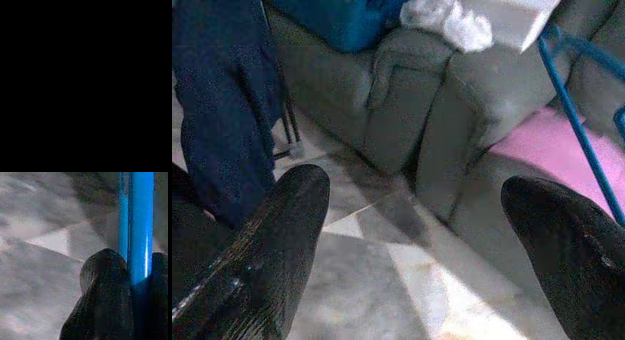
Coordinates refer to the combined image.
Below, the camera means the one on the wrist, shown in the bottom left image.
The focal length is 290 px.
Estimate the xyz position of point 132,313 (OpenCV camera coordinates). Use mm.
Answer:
(13, 14, 73)

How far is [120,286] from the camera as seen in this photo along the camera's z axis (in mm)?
70

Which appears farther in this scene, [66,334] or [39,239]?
[39,239]

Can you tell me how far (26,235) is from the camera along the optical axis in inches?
36.47

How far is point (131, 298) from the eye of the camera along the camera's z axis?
2.86 inches

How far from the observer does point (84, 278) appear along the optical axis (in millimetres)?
88

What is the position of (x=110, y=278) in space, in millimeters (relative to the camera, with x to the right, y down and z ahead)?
(7, 5, 72)

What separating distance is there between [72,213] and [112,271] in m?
0.90

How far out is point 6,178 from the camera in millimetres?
1053

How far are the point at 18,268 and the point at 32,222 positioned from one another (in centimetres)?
16.8

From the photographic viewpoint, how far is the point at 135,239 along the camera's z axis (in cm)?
7.2

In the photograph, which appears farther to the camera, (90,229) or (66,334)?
(90,229)

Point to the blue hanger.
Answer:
(138, 195)

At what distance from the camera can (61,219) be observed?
37.44 inches

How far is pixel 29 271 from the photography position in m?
0.86

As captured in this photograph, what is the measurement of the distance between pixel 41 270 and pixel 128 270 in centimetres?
80.0

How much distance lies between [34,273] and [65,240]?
14.1cm
